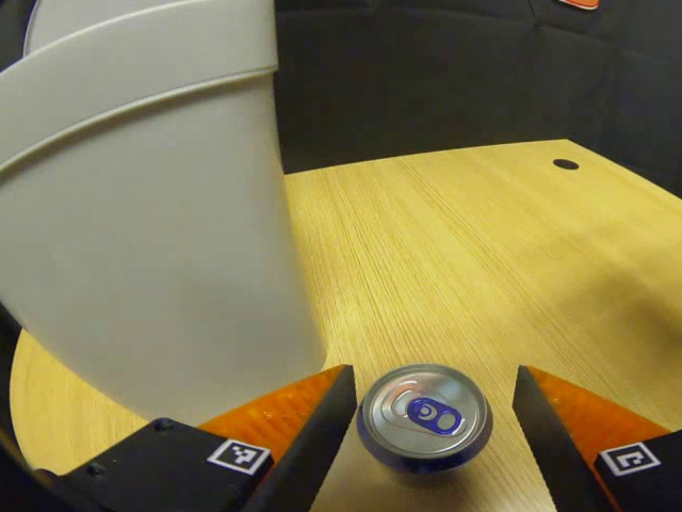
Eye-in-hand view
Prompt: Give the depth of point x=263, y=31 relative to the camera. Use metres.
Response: From the viewpoint of this photo, point x=263, y=31 is 0.13 m away.

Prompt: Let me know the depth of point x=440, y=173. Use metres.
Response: From the lens, point x=440, y=173 is about 0.59 m away.

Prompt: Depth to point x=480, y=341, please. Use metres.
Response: Judging by eye, point x=480, y=341 is 0.29 m from the camera.

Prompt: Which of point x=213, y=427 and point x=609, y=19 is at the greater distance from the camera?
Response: Given point x=213, y=427 and point x=609, y=19, the farther one from the lens is point x=609, y=19.

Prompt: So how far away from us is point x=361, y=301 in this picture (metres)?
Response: The range from the camera to point x=361, y=301 is 0.36 m.

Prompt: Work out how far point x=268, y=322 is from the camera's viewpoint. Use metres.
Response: From the lens, point x=268, y=322 is about 0.23 m away.

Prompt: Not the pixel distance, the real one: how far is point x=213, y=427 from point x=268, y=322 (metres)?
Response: distance from point x=213, y=427 to point x=268, y=322 is roughly 0.13 m

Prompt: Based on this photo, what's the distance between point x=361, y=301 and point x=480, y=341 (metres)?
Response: A string stretched from point x=361, y=301 to point x=480, y=341 would measure 0.13 m.

